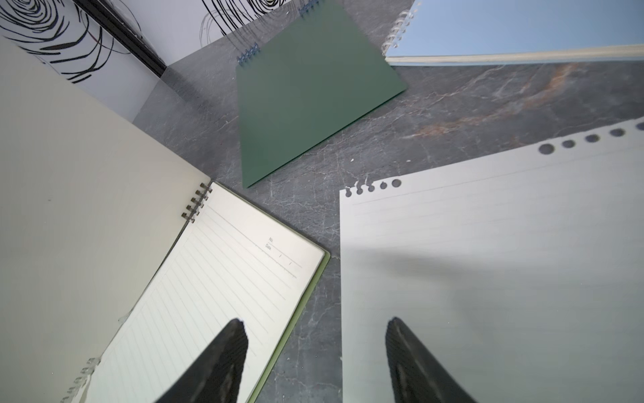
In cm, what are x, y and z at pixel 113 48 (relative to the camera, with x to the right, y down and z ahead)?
(-54.0, -38.0, 60.0)

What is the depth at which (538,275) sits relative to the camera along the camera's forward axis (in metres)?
0.113

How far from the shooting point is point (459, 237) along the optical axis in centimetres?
13.6

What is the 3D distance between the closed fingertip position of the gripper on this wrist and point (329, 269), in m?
0.072

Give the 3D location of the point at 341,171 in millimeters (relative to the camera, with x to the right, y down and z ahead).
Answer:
(23, -24, 199)

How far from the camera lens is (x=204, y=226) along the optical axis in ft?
0.838

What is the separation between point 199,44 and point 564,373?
2.618 feet

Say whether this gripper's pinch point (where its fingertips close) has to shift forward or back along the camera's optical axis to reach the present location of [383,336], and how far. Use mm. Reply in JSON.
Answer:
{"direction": "forward", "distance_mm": 38}

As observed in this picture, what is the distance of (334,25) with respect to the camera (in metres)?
0.305

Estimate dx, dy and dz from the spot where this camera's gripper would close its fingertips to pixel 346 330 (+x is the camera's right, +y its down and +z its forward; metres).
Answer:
(0.019, 0.027, 0.049)

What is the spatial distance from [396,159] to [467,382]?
0.133 meters

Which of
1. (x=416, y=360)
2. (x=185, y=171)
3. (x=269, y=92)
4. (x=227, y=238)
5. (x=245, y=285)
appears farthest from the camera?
(x=269, y=92)

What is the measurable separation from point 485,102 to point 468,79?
0.028 metres

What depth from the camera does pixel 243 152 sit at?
0.920 ft

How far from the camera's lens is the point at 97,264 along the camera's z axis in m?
0.217

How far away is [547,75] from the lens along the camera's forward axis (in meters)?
0.151

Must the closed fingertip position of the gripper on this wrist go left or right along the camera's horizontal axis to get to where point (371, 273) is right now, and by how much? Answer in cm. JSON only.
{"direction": "right", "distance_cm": 3.7}

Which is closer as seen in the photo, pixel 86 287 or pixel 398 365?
pixel 398 365

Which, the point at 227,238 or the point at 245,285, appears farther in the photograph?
the point at 227,238

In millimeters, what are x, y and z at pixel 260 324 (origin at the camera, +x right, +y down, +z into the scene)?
(-42, 88, 172)

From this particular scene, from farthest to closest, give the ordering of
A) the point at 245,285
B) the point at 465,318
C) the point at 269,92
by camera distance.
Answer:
the point at 269,92 → the point at 245,285 → the point at 465,318

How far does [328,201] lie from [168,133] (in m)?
0.391

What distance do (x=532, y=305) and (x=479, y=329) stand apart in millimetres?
27

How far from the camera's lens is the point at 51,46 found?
1.667 feet

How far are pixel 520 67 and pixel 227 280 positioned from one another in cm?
28.1

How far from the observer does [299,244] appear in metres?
0.185
